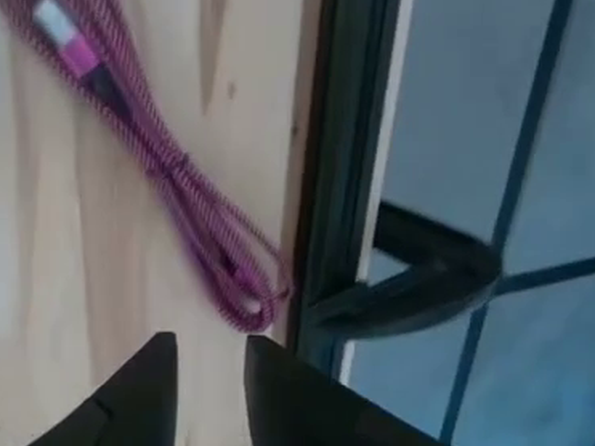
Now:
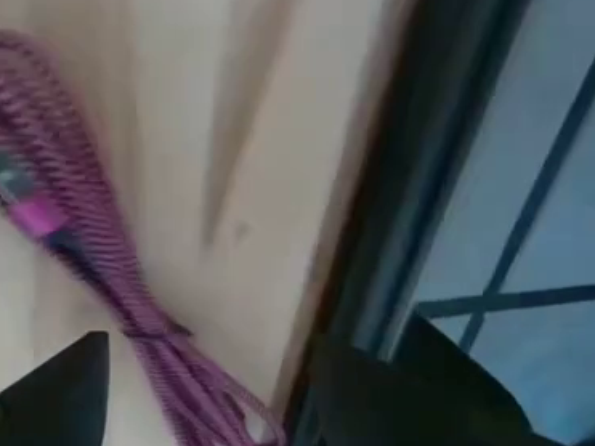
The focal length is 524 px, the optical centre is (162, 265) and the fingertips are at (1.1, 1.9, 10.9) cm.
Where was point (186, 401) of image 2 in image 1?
[207, 246]
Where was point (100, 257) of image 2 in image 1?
[126, 90]
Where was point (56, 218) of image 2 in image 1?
[92, 58]
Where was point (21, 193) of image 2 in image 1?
[65, 39]
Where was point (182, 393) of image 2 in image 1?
[202, 236]
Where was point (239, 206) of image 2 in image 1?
[227, 64]
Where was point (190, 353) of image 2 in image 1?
[205, 183]
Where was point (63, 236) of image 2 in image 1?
[96, 74]
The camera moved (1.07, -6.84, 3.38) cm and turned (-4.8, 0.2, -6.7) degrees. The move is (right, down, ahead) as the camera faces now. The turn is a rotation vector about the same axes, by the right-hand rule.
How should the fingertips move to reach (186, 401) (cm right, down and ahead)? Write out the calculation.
Match in image 1: (207, 246)
Lens distortion: small
With the camera's turn undone = (207, 246) rotated by (4.8, -0.2, 6.7) degrees = (210, 207)
Parallax in y = 207 - 401 = -194 px
Pixels from centre = 207 - 265 = -58 px
Depth = (focal length · move down - pixels from centre · move ahead) / parallax = (524 · (-6.84) - (-58) · 3.38) / (-194) = (-3584.16 - (-196.04)) / (-194) = -3388.12 / (-194) = 17.5 cm
Right of the camera = (x - centre x) · depth / focal length = (186 - 162) · 17.5 / 524 = 0.8 cm
Down from the camera = (y - centre y) · depth / focal length = (401 - 265) · 17.5 / 524 = 4.5 cm
Offset = (right, down, depth) - fingertips = (0.8, 4.5, 17.5) - (1.1, 1.9, 10.9) = (-0.3, 2.6, 6.6) cm
Between the fingers? no
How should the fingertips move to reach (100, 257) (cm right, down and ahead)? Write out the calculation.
Match in image 1: (126, 90)
Lens distortion: small
With the camera's turn undone = (126, 90) rotated by (4.8, -0.2, 6.7) degrees = (147, 36)
Parallax in y = 36 - 257 = -221 px
Pixels from centre = 36 - 265 = -229 px
Depth = (focal length · move down - pixels from centre · move ahead) / parallax = (524 · (-6.84) - (-229) · 3.38) / (-221) = (-3584.16 - (-774.02)) / (-221) = -2810.14 / (-221) = 12.7 cm
Right of the camera = (x - centre x) · depth / focal length = (100 - 162) · 12.7 / 524 = -1.5 cm
Down from the camera = (y - centre y) · depth / focal length = (257 - 265) · 12.7 / 524 = -0.2 cm
Offset = (right, down, depth) - fingertips = (-1.5, -0.2, 12.7) - (1.1, 1.9, 10.9) = (-2.6, -2.1, 1.8) cm
Between the fingers? no
